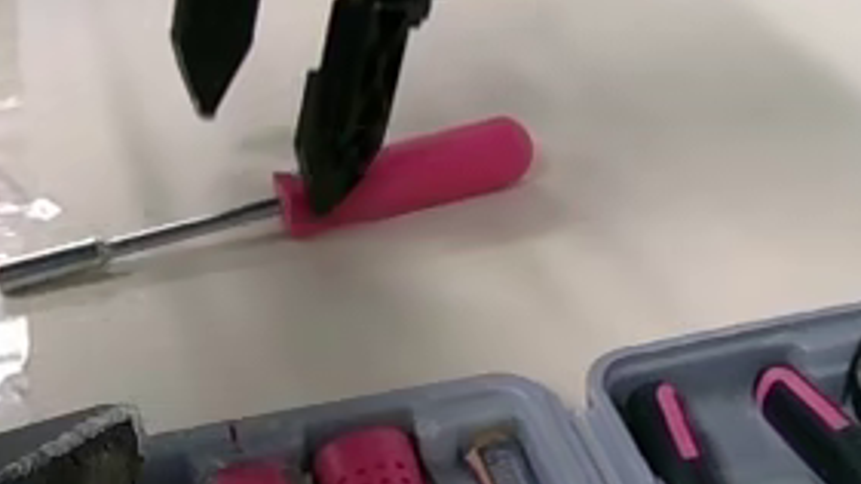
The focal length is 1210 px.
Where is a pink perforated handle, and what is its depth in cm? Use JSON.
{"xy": [476, 157], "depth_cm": 38.8}
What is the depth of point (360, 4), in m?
0.354
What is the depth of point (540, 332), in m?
0.336
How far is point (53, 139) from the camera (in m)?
0.429
